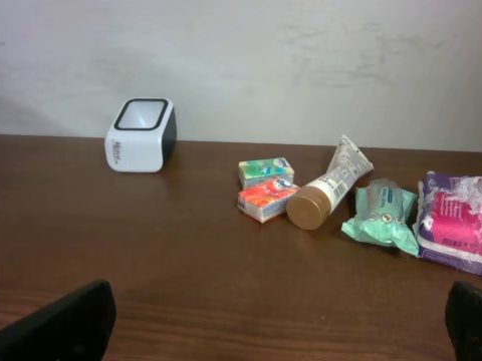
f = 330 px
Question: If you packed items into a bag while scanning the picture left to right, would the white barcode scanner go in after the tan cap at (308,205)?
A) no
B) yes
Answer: A

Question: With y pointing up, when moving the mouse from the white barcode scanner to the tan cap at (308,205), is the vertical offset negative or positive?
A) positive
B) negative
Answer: B

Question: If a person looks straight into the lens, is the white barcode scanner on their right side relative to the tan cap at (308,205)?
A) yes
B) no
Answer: A

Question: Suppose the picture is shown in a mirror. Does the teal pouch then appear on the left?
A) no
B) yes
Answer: B

